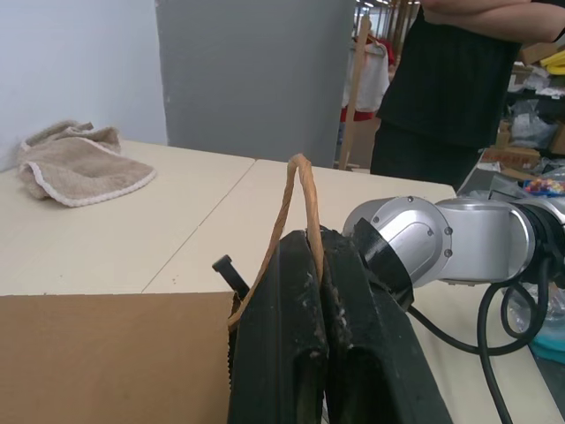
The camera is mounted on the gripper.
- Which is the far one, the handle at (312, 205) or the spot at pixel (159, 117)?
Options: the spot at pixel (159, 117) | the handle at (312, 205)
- the spot at pixel (159, 117)
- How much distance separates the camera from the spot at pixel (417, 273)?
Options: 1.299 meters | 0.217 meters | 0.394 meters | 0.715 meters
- 0.217 meters
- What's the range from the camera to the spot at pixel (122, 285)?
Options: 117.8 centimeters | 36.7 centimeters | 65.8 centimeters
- 36.7 centimeters
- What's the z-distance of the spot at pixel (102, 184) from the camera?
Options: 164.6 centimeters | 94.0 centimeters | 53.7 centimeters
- 53.7 centimeters
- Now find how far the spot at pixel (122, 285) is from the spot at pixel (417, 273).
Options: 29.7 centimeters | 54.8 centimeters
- 29.7 centimeters
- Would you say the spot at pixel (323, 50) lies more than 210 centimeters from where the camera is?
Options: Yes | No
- No
